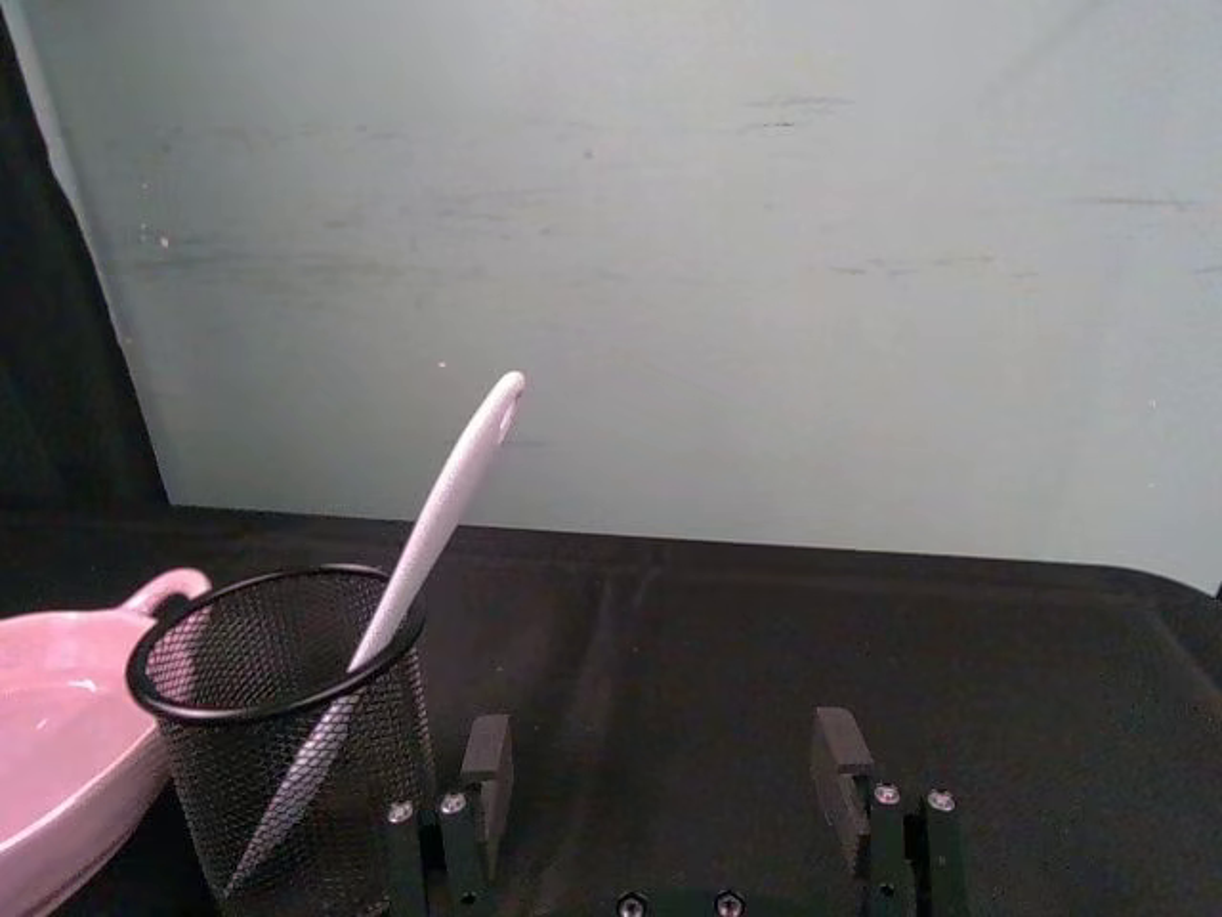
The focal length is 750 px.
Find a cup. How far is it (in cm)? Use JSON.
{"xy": [212, 765], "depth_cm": 21.8}
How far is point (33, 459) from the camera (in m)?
0.884
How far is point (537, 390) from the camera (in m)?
0.827
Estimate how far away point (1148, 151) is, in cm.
63.1
